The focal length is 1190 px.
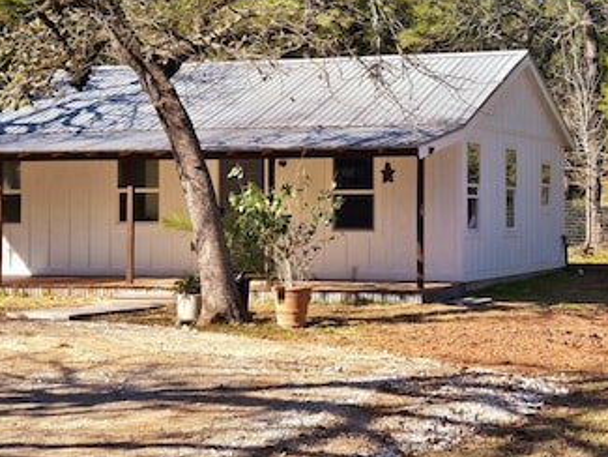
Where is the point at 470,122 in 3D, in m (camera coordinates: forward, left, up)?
(17.44, -2.46, 1.56)

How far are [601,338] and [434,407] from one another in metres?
4.94

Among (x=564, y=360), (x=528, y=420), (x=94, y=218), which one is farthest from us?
(x=94, y=218)

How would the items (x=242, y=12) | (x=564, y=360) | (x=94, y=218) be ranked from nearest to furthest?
(x=564, y=360) < (x=242, y=12) < (x=94, y=218)

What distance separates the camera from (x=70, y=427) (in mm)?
8128

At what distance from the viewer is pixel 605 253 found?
28763mm

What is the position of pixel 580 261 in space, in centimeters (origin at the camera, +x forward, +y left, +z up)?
(2620, -613, -72)

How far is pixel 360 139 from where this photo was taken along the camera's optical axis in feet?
54.7

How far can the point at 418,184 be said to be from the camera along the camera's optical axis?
16.4m

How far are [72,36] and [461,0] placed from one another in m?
14.0

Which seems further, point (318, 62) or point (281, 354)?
point (318, 62)

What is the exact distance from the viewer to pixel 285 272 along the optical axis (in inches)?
569

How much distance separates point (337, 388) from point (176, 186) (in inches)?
413

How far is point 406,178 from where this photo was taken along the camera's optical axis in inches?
717

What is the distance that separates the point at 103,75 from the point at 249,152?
281 inches

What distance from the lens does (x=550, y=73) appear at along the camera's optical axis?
35.1 metres

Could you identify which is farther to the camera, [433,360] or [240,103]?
[240,103]

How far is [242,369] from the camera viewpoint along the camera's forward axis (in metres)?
10.7

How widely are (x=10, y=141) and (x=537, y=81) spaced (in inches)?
363

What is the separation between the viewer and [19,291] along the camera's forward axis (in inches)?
720

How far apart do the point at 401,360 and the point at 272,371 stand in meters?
1.42

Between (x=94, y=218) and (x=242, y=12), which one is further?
(x=94, y=218)

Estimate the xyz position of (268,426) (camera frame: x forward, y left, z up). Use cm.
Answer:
(815, 24, -134)
